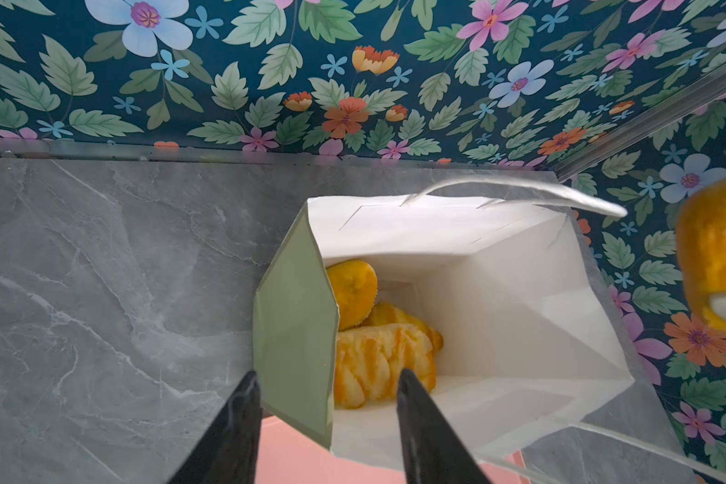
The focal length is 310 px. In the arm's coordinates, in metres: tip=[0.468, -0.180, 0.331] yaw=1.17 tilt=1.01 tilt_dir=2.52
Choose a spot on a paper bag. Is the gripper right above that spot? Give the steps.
Paper bag: at (476, 262)
Where the gripper would land: (239, 394)
Error right in the image ≈ 0.207 m
Error up in the image ≈ 0.107 m
Image right, in the arm's axes = (cos(yaw), sin(yaw)) = (cos(1.17), sin(1.17)) = (0.390, 0.921)
Image up, in the arm's axes = (-sin(yaw), cos(yaw)) = (-0.921, 0.390)
Move = error right × image right + error up × image up = 0.207 × (0.390, 0.921) + 0.107 × (-0.921, 0.390) = (-0.018, 0.232) m
New position = tip + move = (0.468, -0.180) + (-0.018, 0.232) = (0.450, 0.052) m
Length of the move = √((-0.018)² + 0.232²) = 0.233 m
Lined up (within 0.02 m)? 0.233 ≥ 0.02, so no
